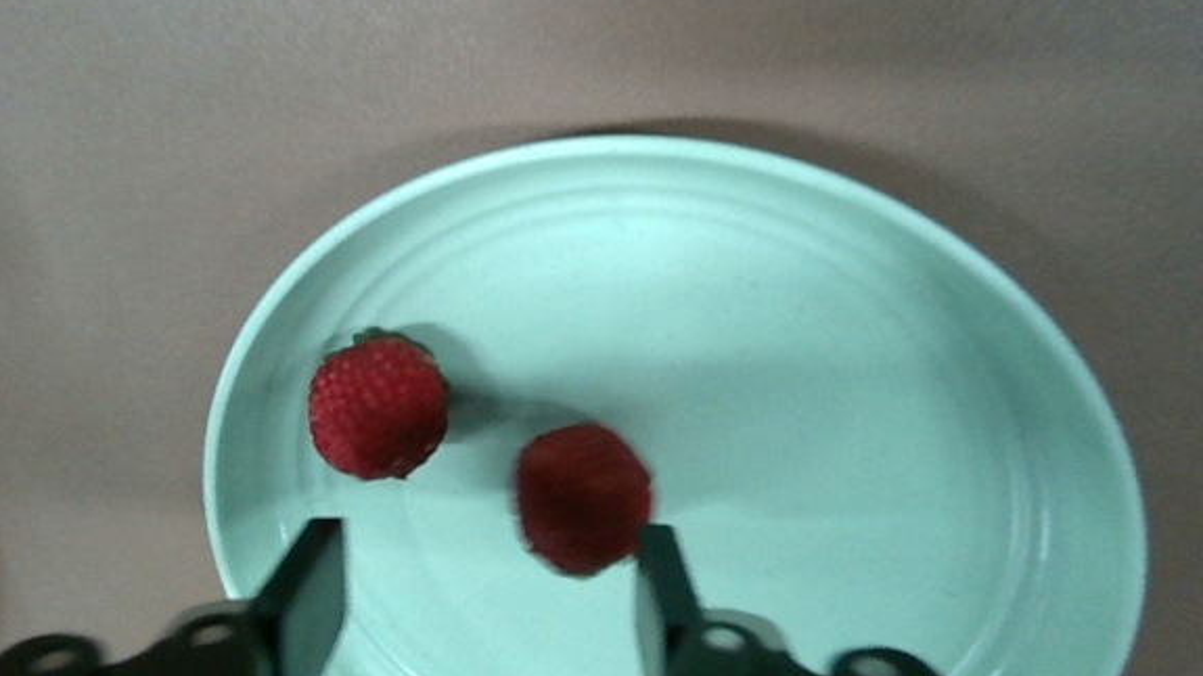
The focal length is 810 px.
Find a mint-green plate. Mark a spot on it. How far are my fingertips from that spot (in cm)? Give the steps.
Where the fingertips would meet: pixel (489, 592), depth ≈ 16.4 cm
Mint-green plate: pixel (883, 448), depth ≈ 17.6 cm
Ahead = object depth - fingertip depth = 17.6 - 16.4 = 1.2 cm
Right of the fingertips ≈ 8.5 cm
Down from the fingertips ≈ -2.7 cm
Total distance = √(ahead² + right² + down²) = √(1.2² + 8.5² + (-2.7)²) = 9.0 cm
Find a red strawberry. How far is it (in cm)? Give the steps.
Position in the image: (582, 484)
Edges: (576, 426), (592, 572)
Span in pixels = √((592 - 576)² + (572 - 426)²) = 147 px
Physical span ≈ 3.1 cm
Depth = focal length × physical span / span in pixels = 810 × 3.1 / 147 = 17.1 cm
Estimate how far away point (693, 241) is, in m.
0.165
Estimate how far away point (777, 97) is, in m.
0.158
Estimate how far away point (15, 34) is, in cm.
18.2
